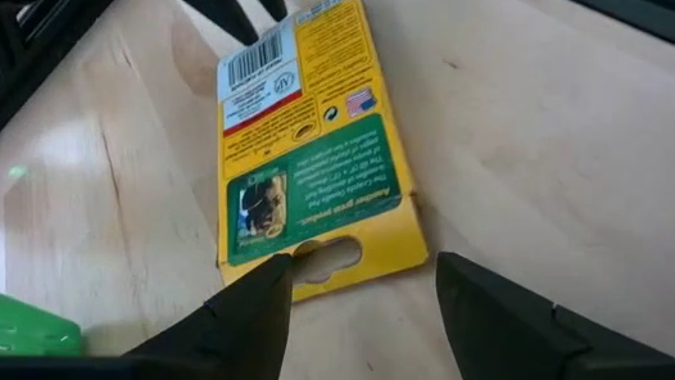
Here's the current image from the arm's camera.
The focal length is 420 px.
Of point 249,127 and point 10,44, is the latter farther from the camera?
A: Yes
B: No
A
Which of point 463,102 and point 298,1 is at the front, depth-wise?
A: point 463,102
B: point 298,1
A
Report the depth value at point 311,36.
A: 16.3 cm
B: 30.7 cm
A
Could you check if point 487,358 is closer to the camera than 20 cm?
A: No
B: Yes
B
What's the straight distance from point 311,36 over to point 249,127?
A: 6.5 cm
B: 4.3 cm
B
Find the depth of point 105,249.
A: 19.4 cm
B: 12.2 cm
A
